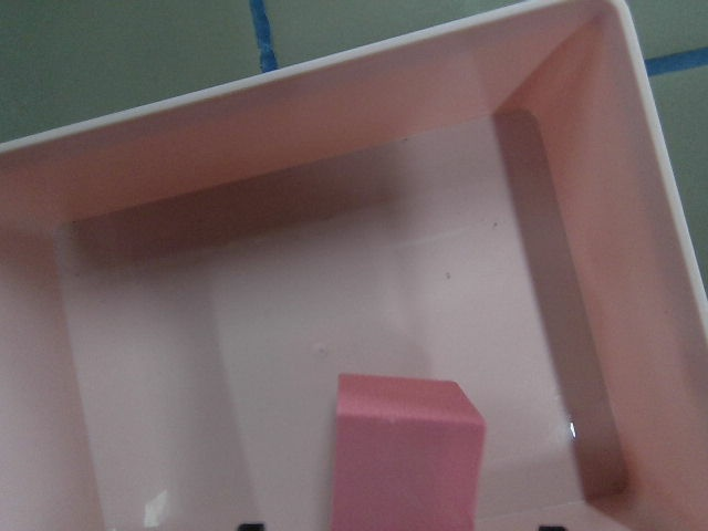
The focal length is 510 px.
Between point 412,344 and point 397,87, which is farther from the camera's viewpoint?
point 412,344

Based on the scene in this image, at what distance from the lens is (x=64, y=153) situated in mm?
233

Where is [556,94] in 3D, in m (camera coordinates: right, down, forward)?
(0.104, -0.087, 0.264)

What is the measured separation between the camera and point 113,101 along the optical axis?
323 mm

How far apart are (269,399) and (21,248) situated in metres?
0.17

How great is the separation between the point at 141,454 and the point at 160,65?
0.24 meters

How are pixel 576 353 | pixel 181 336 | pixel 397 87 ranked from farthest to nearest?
pixel 181 336, pixel 576 353, pixel 397 87

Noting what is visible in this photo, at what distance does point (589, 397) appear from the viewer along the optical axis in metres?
0.28

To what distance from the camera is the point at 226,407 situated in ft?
0.99

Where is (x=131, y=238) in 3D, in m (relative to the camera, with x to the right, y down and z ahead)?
(-0.138, -0.016, 0.315)

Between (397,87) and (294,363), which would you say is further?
(294,363)

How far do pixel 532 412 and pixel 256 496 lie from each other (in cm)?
16.6

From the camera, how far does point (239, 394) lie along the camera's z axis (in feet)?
0.99

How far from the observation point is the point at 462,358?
292 mm

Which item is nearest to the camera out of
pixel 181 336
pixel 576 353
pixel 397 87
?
pixel 397 87

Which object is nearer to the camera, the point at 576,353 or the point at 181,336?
the point at 576,353

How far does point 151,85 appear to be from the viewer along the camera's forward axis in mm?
322

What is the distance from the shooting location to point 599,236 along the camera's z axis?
255 mm

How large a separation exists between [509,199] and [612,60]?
100 millimetres

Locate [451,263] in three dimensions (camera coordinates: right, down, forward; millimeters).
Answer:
(56, 0, 295)

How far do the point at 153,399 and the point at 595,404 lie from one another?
0.26 metres

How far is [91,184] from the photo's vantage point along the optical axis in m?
0.27

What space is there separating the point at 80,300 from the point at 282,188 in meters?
0.14
